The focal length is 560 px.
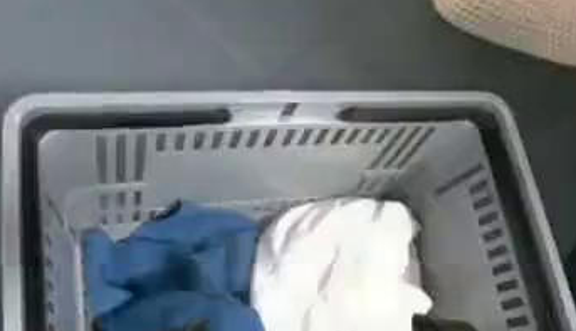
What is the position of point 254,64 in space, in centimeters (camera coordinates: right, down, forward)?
(-4.2, -12.4, 69.5)

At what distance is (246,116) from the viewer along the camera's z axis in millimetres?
478

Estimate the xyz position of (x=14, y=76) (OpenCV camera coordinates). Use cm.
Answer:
(-30.2, -9.8, 61.6)

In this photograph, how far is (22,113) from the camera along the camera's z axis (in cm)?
41.6

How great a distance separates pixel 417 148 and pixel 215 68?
26.5 cm

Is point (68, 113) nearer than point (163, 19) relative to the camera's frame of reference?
Yes

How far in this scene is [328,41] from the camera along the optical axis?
73.5 centimetres

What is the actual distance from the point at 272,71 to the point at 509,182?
1.032 ft

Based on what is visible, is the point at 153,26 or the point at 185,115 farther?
the point at 153,26

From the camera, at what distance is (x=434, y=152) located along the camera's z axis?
0.581m

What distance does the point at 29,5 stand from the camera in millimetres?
656

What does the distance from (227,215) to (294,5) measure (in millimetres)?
318

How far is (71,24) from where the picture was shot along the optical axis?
0.659 metres

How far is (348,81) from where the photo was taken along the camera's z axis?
0.717 m

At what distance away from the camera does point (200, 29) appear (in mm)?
697

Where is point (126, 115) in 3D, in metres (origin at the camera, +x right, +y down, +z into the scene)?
(-0.128, -0.039, 0.442)

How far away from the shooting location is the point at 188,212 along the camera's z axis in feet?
1.880

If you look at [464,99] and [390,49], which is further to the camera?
[390,49]

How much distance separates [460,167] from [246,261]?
0.241m

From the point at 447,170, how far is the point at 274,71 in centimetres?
24.8

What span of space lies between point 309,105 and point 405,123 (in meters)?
0.106
